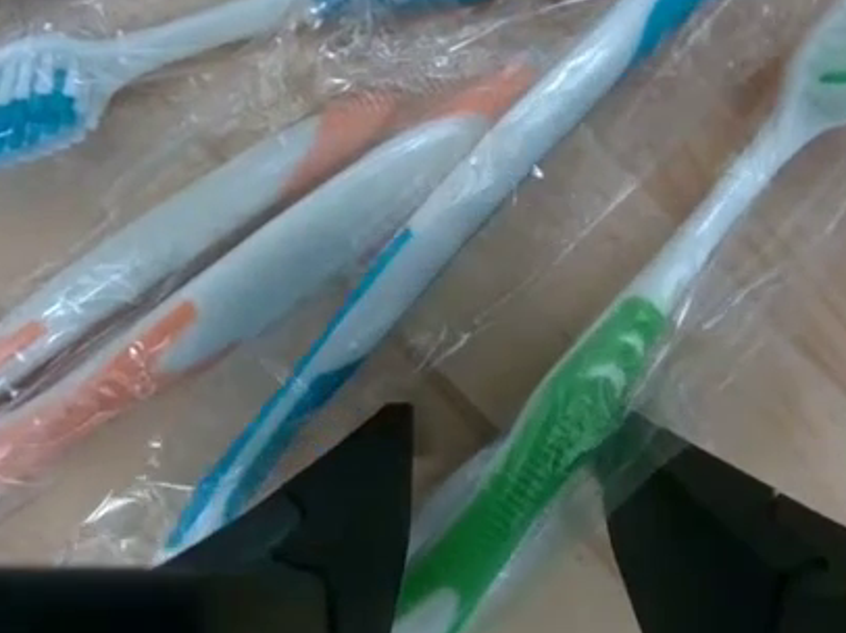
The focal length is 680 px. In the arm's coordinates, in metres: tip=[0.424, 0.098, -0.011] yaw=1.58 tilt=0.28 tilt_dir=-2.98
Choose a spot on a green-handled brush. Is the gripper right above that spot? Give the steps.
Green-handled brush: pixel (580, 409)
Spot straight below the gripper: (510, 432)
Offset right in the picture ~ 0.008 m
Offset up in the picture ~ 0.009 m
Picture right, in the arm's axes = (cos(yaw), sin(yaw)) = (cos(1.58), sin(1.58)) = (-0.009, 1.000)
Picture up, in the arm's axes = (-sin(yaw), cos(yaw)) = (-1.000, -0.009)
Move = offset right * picture right + offset up * picture up = 0.008 * (-0.009, 1.000) + 0.009 * (-1.000, -0.009) = (-0.009, 0.008) m
Goal = tip + move = (0.424, 0.098) + (-0.009, 0.008) = (0.415, 0.106) m
Distance to move = sqrt((-0.009)**2 + 0.008**2) = 0.012 m
Lined up (within 0.02 m)? 0.012 < 0.02, so yes
